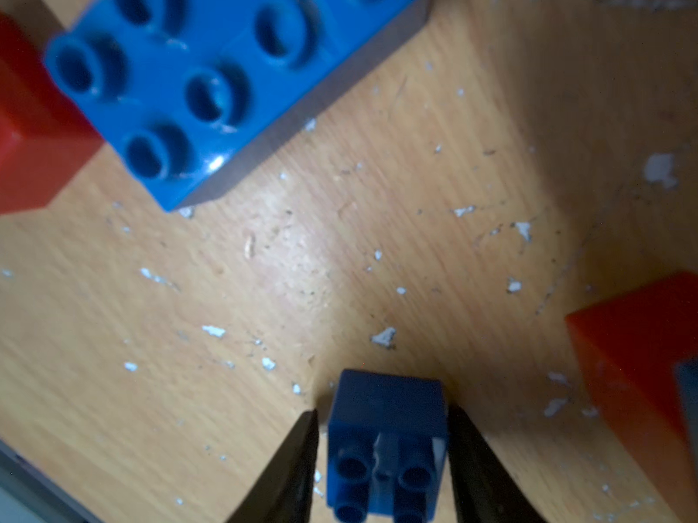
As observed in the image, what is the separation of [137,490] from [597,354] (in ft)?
0.558

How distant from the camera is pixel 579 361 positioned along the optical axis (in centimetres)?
7.9

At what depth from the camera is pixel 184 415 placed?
0.359 ft

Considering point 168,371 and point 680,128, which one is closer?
point 680,128

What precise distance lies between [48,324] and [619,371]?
16.0 cm

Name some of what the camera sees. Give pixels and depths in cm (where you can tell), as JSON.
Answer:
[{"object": "small blue square lego brick", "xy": [385, 435], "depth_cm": 7.6}, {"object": "red brick", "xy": [657, 363]}]

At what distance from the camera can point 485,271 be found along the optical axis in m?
0.076

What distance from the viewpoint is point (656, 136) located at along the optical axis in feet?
0.196

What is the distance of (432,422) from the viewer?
0.255 feet

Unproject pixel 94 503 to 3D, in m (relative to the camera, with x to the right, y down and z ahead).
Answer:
(-0.106, 0.094, 0.134)

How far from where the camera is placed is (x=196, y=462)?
11.7 centimetres

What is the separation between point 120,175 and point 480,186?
0.094m

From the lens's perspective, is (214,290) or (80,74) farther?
(214,290)

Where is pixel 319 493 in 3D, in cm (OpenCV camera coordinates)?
(-1.0, 8.2, 11.3)

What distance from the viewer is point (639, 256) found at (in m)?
0.068

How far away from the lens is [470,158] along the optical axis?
0.222 ft

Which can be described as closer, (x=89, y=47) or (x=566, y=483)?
(x=89, y=47)

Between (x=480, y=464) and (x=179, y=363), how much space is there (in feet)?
0.308
